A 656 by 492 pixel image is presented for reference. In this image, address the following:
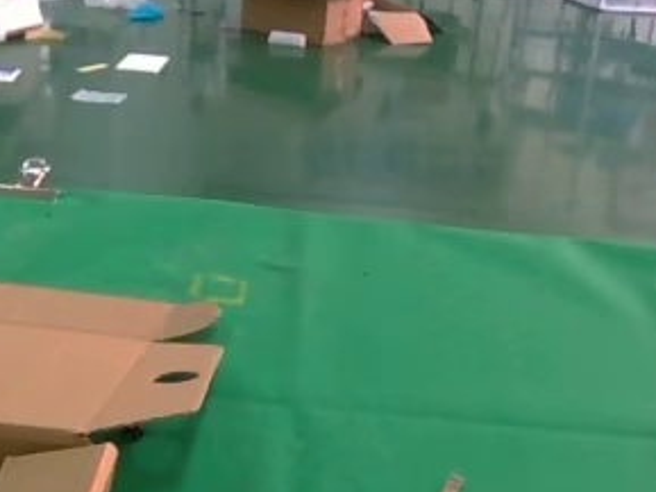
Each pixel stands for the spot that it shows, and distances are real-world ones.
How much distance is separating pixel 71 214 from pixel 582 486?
1.462ft

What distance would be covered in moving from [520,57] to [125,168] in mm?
2122

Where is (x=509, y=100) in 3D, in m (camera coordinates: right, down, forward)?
(0.714, -0.579, 3.578)

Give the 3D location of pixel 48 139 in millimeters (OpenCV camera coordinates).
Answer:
(-920, -352, 2857)

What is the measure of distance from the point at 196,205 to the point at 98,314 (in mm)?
201

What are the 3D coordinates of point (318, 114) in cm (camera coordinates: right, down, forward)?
(-3.8, -48.8, 328.3)

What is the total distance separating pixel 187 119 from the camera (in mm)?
3136

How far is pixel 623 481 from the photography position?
1.592 ft

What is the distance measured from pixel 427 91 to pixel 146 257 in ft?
9.932

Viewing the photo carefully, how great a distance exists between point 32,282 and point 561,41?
4103mm

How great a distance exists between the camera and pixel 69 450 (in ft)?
1.261

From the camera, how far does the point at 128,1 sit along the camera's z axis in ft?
14.240

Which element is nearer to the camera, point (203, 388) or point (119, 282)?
point (203, 388)

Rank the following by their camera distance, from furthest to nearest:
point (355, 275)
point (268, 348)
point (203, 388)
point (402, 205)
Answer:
1. point (402, 205)
2. point (355, 275)
3. point (268, 348)
4. point (203, 388)

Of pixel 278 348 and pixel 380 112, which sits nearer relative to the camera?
pixel 278 348

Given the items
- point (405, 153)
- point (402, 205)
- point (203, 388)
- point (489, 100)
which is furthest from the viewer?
point (489, 100)

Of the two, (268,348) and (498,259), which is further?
(498,259)

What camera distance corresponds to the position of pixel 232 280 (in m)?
0.645

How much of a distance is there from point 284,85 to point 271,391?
3089 mm

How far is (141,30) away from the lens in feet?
13.208

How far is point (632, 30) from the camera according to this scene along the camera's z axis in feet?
15.263

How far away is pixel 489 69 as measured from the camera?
3925 millimetres

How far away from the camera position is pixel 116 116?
310.0cm
